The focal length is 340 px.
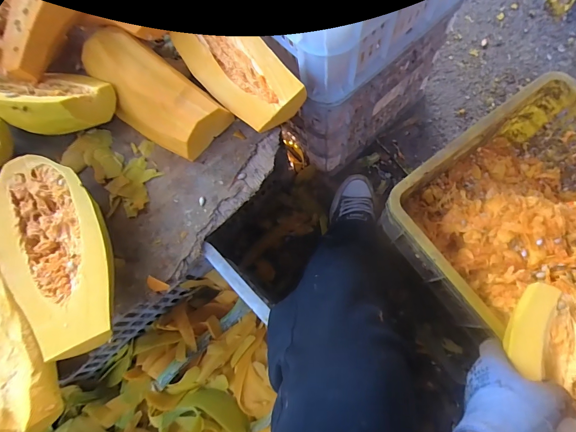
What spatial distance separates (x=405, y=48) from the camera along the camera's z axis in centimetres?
51.2

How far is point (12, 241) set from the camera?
0.415 meters

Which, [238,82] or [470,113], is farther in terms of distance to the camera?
[470,113]

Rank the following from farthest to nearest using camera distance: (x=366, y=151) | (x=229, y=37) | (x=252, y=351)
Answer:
1. (x=366, y=151)
2. (x=252, y=351)
3. (x=229, y=37)

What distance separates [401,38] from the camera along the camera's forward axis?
1.640 feet

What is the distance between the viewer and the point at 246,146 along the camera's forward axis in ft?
1.530

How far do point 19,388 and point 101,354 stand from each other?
143mm

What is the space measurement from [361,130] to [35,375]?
2.044ft

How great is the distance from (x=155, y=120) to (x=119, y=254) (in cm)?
17.5

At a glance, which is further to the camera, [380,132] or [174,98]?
[380,132]

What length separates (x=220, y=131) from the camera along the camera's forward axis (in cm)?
47.2

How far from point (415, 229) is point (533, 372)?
0.656ft

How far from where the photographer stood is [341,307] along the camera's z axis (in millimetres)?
321

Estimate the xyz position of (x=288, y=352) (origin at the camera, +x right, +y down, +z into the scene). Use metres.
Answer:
(0.002, 0.122, 0.306)

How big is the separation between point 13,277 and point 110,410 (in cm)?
24.3

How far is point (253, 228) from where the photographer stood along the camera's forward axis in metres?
0.740

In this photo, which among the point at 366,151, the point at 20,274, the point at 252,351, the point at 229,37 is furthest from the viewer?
the point at 366,151

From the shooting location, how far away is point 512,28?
2.699 ft

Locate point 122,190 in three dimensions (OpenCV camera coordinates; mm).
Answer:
(-218, -34, 471)

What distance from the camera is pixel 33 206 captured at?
436 millimetres

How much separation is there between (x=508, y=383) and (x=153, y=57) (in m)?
0.549

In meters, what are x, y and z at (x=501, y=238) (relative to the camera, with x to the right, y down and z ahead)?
(0.298, 0.032, 0.451)

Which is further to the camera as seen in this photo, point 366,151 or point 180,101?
point 366,151
